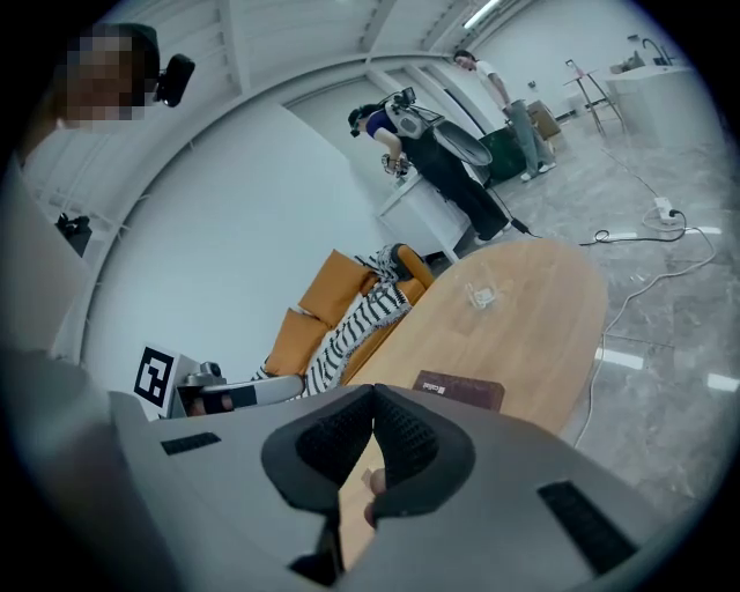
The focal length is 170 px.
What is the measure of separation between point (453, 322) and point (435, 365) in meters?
0.126

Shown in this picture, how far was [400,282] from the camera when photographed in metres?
1.085

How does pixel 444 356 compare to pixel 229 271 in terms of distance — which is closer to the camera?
pixel 444 356

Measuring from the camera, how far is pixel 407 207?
4.213 ft

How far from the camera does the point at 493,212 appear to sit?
47.30 inches

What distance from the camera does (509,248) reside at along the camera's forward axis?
0.428 meters

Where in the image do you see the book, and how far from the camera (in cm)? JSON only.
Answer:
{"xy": [460, 390], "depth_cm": 24.7}

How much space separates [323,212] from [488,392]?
1.699m

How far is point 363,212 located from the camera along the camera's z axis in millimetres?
1617

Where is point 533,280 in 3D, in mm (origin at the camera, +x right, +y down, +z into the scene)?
(349, -38, 302)

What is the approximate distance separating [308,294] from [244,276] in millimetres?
586

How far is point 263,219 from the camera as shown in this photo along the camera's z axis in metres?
1.298

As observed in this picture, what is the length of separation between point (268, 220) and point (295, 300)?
2.457 ft

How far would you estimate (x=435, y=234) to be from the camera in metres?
1.320

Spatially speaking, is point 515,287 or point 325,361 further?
point 325,361

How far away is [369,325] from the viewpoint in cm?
100.3

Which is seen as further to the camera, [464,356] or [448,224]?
[448,224]

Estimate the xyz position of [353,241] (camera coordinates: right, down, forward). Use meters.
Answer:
(-0.197, -0.538, 1.594)
